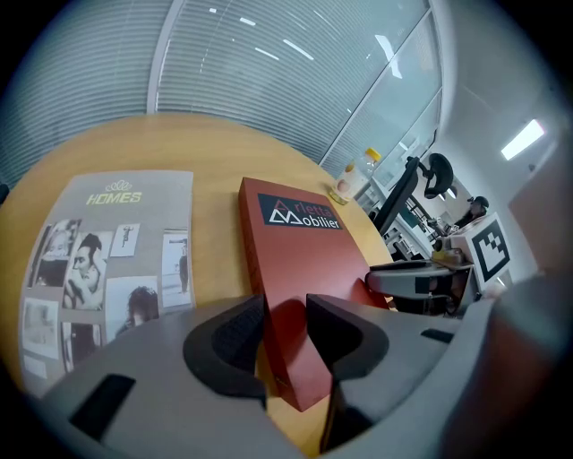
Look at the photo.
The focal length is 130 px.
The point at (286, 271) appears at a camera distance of 119 mm.
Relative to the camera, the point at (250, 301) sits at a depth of 87 mm.
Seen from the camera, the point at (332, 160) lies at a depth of 1068 mm.
